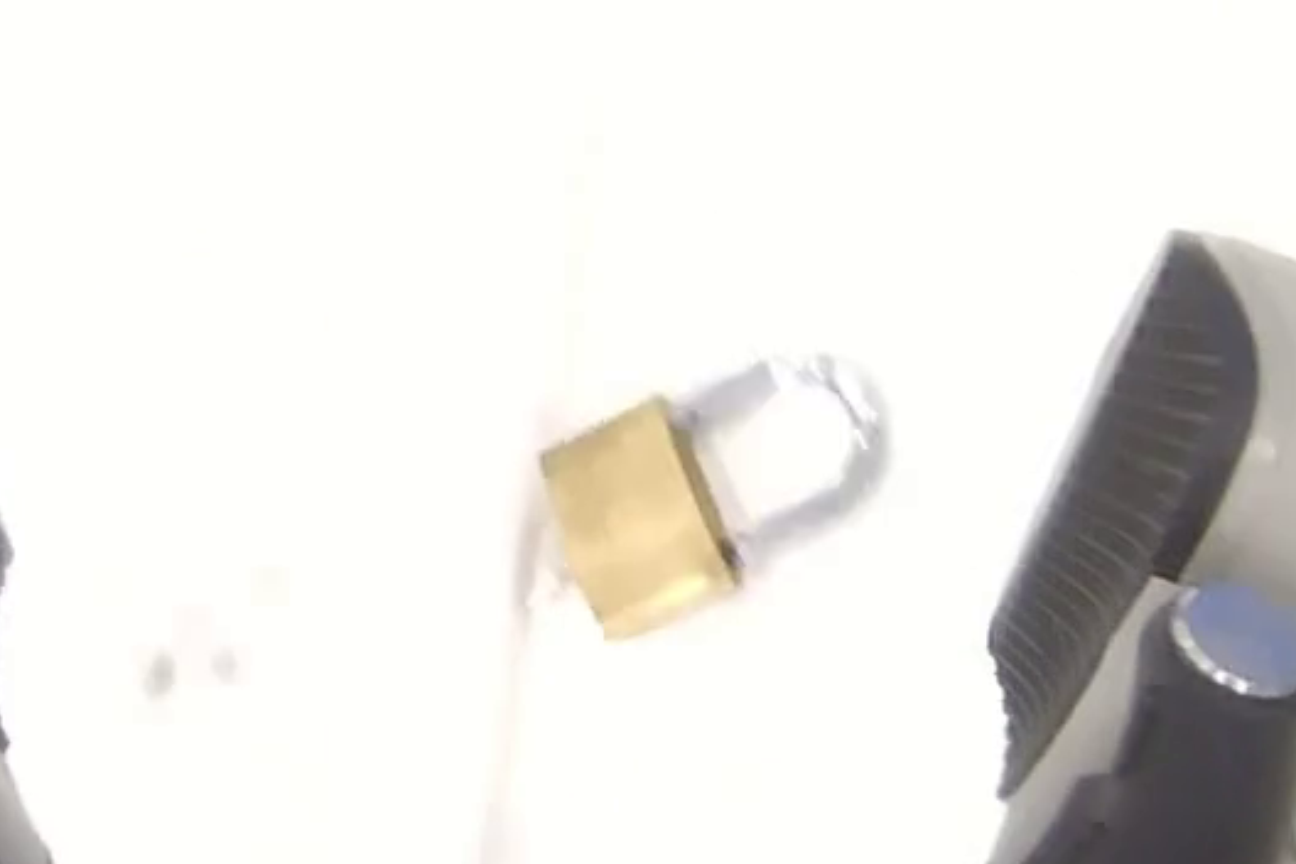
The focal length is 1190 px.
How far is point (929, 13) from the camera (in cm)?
25.0
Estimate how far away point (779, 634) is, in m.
0.243
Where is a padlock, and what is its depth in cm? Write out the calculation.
Location: (646, 533)
Opposite edges: (563, 558), (875, 402)
Apparent size = √((875 - 563)² + (558 - 402)²) = 349 px
Real size ≈ 7.6 cm
Depth = focal length × real size / apparent size = 1190 × 7.6 / 349 = 25.9 cm
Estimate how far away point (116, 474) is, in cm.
34.5
